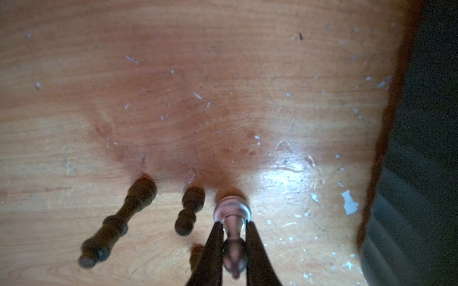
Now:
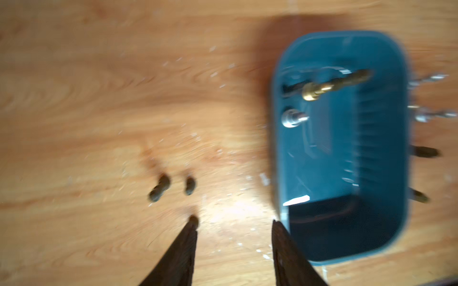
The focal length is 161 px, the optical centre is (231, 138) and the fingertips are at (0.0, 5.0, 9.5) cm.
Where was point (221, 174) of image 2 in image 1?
[253, 187]
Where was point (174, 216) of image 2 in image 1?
[168, 242]
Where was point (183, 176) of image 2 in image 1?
[180, 182]
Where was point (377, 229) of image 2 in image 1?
out of view
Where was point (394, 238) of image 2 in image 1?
out of view
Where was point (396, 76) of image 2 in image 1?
out of view
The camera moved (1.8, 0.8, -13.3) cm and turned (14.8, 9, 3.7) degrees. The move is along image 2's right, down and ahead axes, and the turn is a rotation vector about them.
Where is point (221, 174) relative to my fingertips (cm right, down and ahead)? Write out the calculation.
Match in image 1: (253, 187)
Lens distortion: small
Corrected for the turn = (253, 187) rotated by (-14.8, -9, -3.7) degrees = (233, 236)
Parallax in y = 236 - 174 = 62 px
Pixels from centre = 236 - 138 = 98 px
Depth = (focal length * move down - pixels from centre * move ahead) / parallax = (161 * 0.8 - 98 * (-13.3)) / 62 = (128.8 - (-1303.4)) / 62 = 1432.2 / 62 = 23.1 cm
Right of the camera ≈ -1.5 cm
Down from the camera ≈ 4.9 cm
Offset = (right, down, depth) - fingertips = (-1.5, 4.9, 23.1) - (0.0, 5.0, 9.5) = (-1.5, -0.1, 13.6) cm
Between the fingers? no
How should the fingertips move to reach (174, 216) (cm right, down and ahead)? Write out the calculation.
Match in image 1: (168, 242)
Lens distortion: small
Corrected for the turn = (168, 242) rotated by (-14.8, -9, -3.7) degrees = (126, 336)
Parallax in y = 336 - 216 = 120 px
Pixels from centre = 336 - 138 = 198 px
Depth = (focal length * move down - pixels from centre * move ahead) / parallax = (161 * 0.8 - 198 * (-13.3)) / 120 = (128.8 - (-2633.4)) / 120 = 2762.2 / 120 = 23.0 cm
Right of the camera ≈ -8.1 cm
Down from the camera ≈ 10.5 cm
Offset = (right, down, depth) - fingertips = (-8.1, 10.5, 23.0) - (0.0, 5.0, 9.5) = (-8.1, 5.5, 13.5) cm
Between the fingers? no
